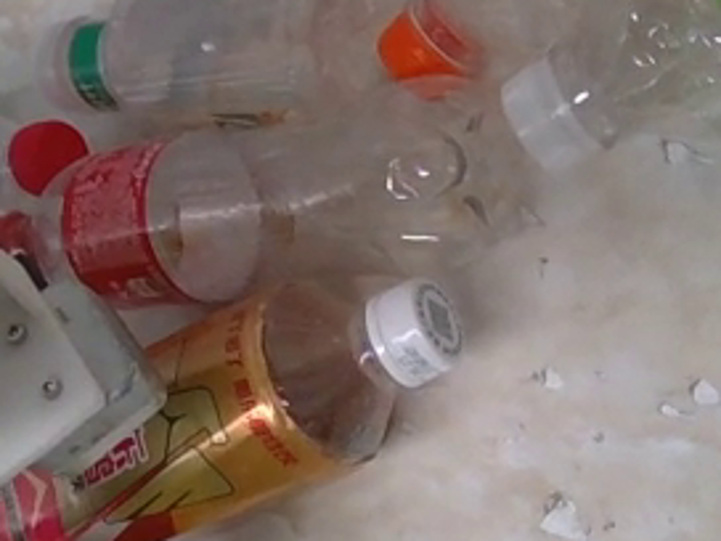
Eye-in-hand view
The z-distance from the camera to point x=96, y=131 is 46.0 centimeters.
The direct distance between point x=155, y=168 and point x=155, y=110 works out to 4.4 centimeters.
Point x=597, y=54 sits 28.9 centimeters from the camera.
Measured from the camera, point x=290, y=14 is 35.4 centimeters away.
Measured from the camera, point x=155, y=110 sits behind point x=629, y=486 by 9.5 centimeters.
